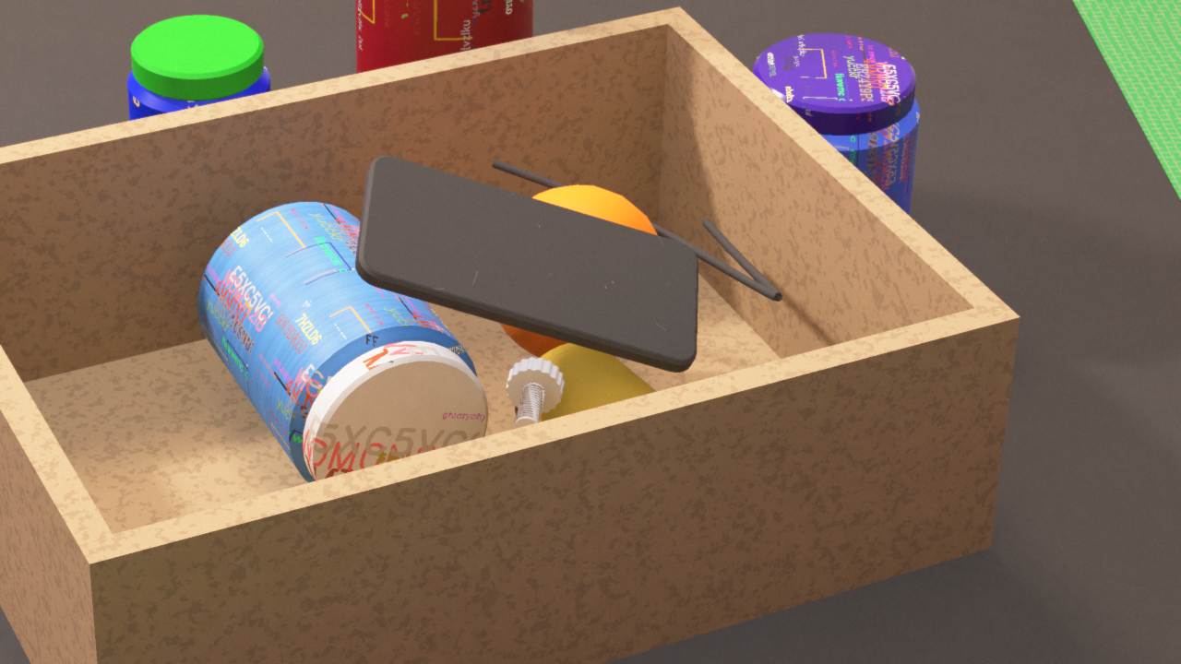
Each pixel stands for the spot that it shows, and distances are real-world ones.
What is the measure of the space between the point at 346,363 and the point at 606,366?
114mm

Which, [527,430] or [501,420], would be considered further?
[501,420]

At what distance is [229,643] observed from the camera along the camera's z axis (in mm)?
1140

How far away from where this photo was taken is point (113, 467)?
1336mm

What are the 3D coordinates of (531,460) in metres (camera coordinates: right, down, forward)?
(-0.023, 0.050, 1.162)

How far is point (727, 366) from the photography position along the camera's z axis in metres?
1.416

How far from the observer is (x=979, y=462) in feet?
4.196

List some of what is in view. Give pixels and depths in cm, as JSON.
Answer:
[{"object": "bolt", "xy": [533, 389], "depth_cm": 127.6}]

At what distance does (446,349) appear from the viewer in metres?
1.285

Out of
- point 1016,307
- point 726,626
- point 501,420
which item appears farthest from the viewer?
point 1016,307

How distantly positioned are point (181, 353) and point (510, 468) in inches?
11.92

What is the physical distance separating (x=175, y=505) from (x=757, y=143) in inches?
12.40

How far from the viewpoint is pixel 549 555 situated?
1.192 meters

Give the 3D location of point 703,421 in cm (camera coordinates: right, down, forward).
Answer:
(4.5, 3.6, 119.3)

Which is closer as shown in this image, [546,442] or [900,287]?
[546,442]

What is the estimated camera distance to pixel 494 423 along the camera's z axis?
1372mm

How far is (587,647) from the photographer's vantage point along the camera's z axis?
122.9 centimetres

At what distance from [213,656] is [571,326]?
0.223 metres
